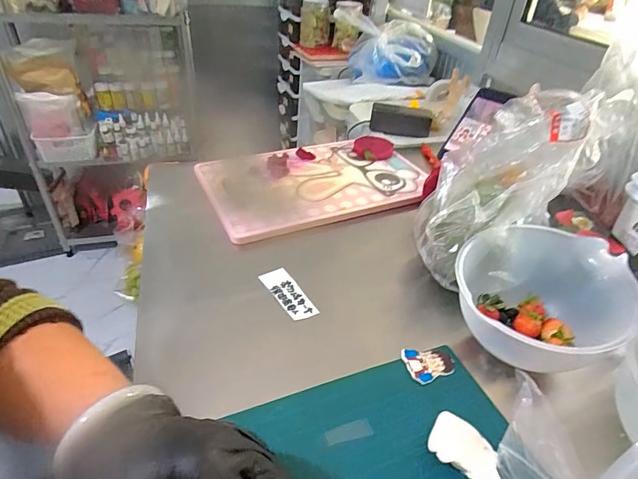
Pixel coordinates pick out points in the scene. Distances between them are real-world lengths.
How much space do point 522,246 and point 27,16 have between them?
153.0cm

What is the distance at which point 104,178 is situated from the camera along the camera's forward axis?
5.033 feet

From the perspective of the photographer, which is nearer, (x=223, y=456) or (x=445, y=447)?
(x=223, y=456)

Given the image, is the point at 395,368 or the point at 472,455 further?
the point at 395,368

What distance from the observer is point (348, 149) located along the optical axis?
0.797 metres

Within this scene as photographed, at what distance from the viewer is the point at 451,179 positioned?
0.468 m

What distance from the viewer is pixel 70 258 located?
1572 mm

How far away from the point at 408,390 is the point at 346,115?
81.7 centimetres

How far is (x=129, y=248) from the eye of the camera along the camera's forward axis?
1.548m

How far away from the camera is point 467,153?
1.536 ft

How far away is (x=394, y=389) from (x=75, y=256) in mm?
1548

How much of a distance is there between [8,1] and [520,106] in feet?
4.964

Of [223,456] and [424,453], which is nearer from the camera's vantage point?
[223,456]

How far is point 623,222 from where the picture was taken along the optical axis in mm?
542

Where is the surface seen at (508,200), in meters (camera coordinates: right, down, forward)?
(0.203, -0.042, 0.445)

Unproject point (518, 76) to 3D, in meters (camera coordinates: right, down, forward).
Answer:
(0.507, -0.413, 1.055)

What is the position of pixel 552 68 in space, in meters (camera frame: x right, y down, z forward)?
(0.572, -0.418, 1.017)

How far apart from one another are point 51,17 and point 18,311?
4.229ft

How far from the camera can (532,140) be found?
0.453 meters

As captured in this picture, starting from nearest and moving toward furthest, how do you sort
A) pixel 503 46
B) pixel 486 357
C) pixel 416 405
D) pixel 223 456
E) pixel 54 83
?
pixel 223 456 < pixel 416 405 < pixel 486 357 < pixel 503 46 < pixel 54 83

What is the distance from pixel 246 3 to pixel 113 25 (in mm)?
536

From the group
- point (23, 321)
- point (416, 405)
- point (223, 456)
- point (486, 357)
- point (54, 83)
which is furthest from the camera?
point (54, 83)

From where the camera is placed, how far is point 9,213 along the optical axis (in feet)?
5.606
